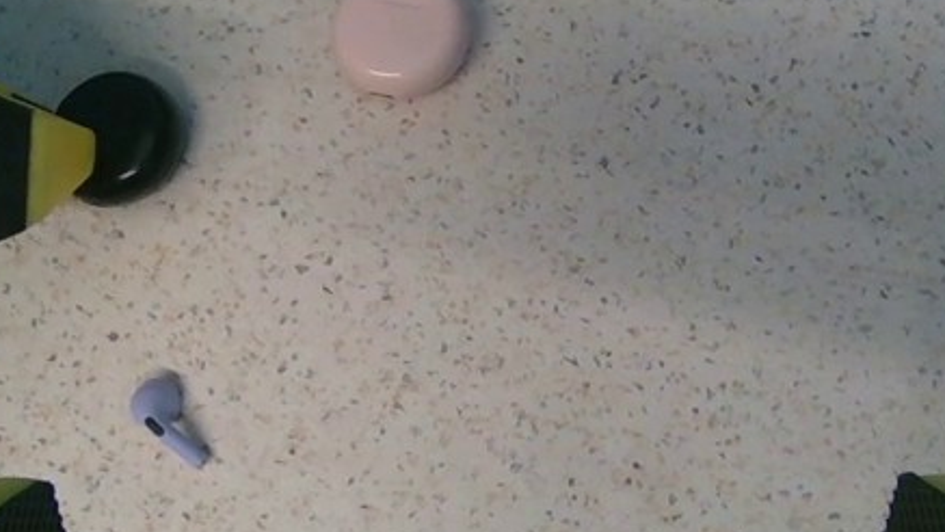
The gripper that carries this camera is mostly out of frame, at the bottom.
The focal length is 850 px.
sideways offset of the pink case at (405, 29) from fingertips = 2.1 cm left
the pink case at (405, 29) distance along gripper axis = 22.0 cm
